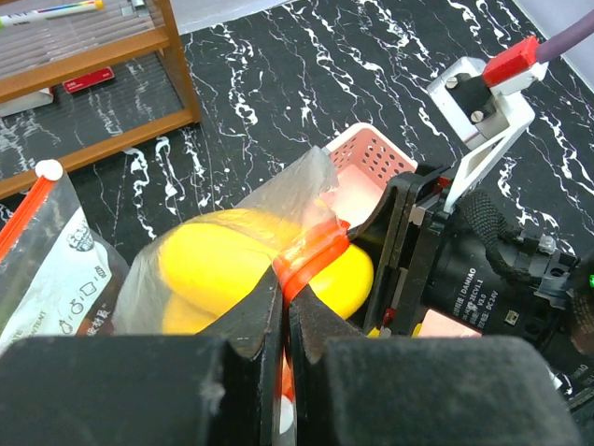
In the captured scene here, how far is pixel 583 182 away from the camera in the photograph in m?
0.54

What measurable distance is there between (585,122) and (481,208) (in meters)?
0.55

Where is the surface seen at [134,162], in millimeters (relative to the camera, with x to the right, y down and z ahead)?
(-223, -83, 496)

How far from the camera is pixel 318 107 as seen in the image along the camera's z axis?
0.55m

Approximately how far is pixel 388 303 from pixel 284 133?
369 mm

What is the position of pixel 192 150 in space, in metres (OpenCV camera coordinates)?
(-0.145, -0.102, 0.509)

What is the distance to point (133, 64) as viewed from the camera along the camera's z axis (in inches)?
21.67

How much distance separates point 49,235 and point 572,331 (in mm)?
326

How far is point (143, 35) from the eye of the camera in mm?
373

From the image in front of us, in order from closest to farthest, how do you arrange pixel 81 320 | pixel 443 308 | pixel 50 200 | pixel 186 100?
pixel 443 308 < pixel 50 200 < pixel 81 320 < pixel 186 100

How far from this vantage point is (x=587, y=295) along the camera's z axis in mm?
152

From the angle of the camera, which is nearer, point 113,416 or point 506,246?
point 113,416

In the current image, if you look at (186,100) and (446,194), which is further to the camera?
(186,100)

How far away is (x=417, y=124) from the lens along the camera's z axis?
55.2 cm

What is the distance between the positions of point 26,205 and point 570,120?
71.8 cm

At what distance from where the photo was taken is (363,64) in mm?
585

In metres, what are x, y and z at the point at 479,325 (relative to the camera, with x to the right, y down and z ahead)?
(0.095, 0.053, 0.191)

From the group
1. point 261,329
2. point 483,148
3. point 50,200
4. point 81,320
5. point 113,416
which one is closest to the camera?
point 113,416

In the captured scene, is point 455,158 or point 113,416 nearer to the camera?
point 113,416

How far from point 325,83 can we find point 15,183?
1.467 feet

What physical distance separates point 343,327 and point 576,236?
56.9 cm

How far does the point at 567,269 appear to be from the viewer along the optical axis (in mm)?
174

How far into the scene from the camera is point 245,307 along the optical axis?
96mm
